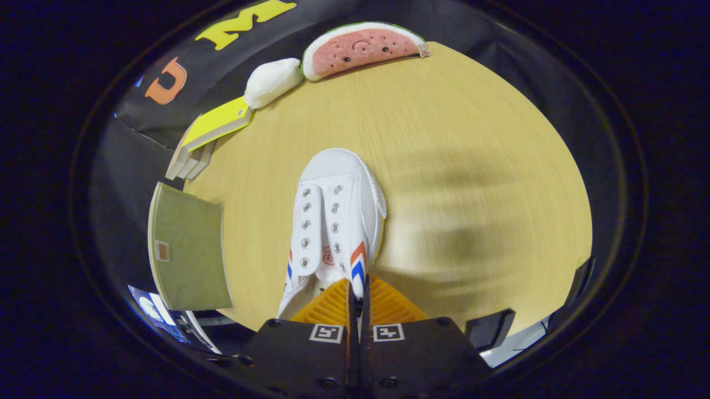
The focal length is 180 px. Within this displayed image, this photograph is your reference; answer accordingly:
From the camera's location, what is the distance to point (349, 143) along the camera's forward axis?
21.9cm

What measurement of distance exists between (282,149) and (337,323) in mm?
299

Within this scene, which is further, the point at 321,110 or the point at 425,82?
the point at 321,110

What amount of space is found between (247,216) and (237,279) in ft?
0.471

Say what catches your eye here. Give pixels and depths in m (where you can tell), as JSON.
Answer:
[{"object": "wooden table", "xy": [471, 144], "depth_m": 0.156}, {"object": "watermelon-slice plush", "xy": [363, 47]}, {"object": "green flat panel", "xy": [188, 249]}, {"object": "white shoe", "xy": [335, 221], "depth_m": 0.136}, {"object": "white soft toy", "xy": [272, 82], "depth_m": 0.277}]

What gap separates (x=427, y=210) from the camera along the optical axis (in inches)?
6.31

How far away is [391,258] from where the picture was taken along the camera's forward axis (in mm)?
160

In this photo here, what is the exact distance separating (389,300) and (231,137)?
604 mm

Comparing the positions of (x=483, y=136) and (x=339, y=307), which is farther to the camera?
(x=483, y=136)

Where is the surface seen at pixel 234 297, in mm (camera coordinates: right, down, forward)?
(-254, 217, 242)

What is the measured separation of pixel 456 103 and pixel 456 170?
12.2 cm

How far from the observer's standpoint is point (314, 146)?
24.4 centimetres

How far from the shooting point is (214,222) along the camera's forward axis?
0.896 ft

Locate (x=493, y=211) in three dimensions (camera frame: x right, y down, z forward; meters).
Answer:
(0.125, 0.008, 0.132)

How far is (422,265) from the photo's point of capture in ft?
0.482

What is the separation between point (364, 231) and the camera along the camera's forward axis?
128 millimetres

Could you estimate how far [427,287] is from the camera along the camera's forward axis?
5.46 inches

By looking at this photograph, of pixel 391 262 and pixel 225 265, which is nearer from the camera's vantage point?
pixel 391 262
